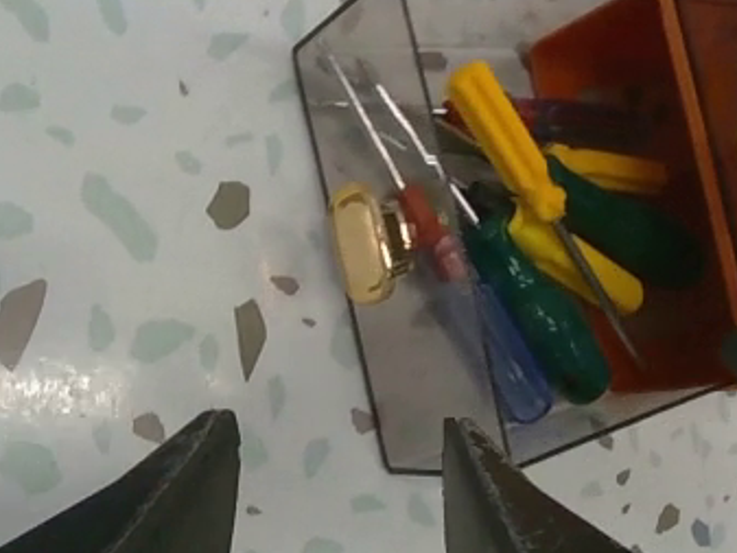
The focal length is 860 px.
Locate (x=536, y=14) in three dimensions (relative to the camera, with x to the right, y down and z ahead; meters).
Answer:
(0.067, -0.104, 0.339)

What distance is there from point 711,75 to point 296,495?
21.4cm

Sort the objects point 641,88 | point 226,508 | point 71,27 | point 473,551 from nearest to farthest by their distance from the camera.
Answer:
1. point 473,551
2. point 226,508
3. point 71,27
4. point 641,88

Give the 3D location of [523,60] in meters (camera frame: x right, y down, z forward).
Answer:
(0.070, -0.098, 0.387)

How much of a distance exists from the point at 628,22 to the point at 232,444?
0.29 metres

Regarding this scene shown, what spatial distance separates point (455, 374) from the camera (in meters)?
0.26

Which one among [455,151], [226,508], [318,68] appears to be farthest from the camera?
[455,151]

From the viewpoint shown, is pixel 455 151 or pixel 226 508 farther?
pixel 455 151

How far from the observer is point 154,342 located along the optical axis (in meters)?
0.27

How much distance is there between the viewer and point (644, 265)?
1.201 ft

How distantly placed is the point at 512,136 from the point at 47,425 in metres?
0.18

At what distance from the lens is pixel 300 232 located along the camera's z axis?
306 millimetres

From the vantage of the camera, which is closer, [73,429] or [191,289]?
[73,429]

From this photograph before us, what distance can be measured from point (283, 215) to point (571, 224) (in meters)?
0.12

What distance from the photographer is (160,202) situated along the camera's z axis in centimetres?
27.8

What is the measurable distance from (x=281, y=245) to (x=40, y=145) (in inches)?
3.34

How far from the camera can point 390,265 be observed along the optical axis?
0.27 m

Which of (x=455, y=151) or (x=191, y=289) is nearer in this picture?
(x=191, y=289)

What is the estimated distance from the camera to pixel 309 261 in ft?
1.00

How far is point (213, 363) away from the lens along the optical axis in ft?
0.91

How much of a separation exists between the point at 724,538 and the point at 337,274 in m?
0.25

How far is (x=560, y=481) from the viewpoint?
35.5 centimetres

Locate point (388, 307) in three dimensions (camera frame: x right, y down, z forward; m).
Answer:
(0.007, 0.010, 0.289)
